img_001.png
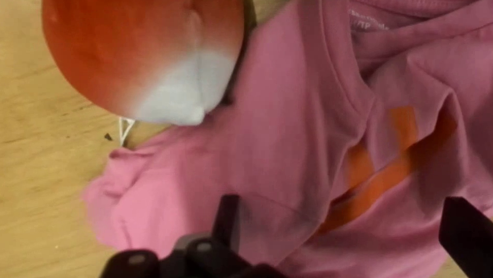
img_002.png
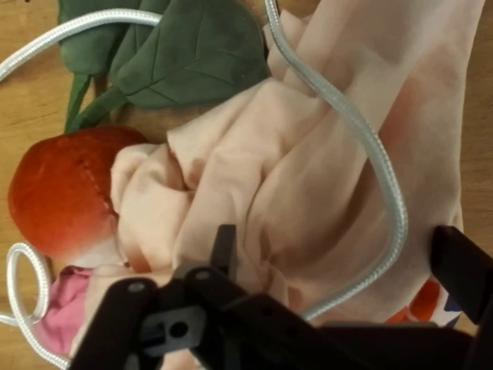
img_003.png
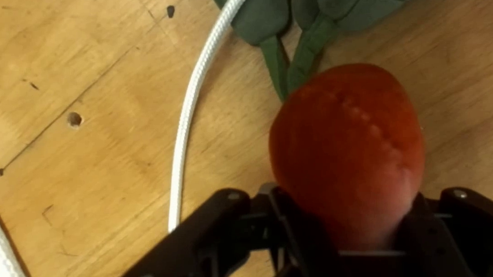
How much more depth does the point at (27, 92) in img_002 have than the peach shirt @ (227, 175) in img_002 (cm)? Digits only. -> 8
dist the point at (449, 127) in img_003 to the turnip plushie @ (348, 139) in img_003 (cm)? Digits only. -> 8
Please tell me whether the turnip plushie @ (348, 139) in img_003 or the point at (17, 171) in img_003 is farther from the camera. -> point at (17, 171) in img_003
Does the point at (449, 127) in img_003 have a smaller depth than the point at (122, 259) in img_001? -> no
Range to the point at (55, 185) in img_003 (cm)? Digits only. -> 22
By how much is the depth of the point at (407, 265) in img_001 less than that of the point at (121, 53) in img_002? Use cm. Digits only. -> 4
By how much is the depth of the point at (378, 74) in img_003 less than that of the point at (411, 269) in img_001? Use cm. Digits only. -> 5
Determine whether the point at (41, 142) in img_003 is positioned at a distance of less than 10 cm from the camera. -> no
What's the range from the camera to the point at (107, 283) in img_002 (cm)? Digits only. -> 16
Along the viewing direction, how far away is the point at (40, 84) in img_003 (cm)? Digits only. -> 21
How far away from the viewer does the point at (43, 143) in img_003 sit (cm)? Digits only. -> 22
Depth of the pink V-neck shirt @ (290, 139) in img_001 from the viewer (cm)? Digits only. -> 16
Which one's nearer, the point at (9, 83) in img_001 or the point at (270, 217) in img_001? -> point at (270, 217) in img_001
